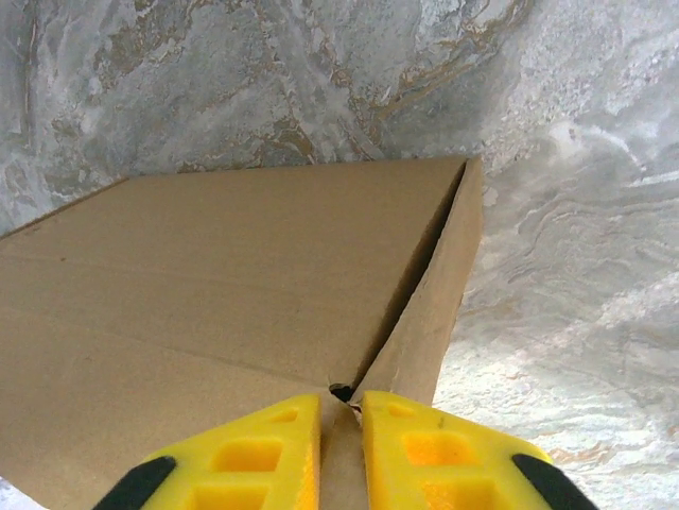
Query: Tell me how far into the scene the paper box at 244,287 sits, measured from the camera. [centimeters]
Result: Seen from the camera, the paper box at 244,287 lies at a depth of 14.7 centimeters.
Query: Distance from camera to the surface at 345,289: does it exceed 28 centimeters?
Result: No
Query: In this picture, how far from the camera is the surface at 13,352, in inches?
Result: From the lens, the surface at 13,352 is about 6.1 inches away.
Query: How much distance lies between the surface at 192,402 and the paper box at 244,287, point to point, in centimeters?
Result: A straight line from the surface at 192,402 to the paper box at 244,287 would be 4.7 centimeters long.
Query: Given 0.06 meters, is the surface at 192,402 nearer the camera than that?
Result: No
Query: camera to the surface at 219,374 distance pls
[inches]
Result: The distance from the camera to the surface at 219,374 is 4.5 inches.
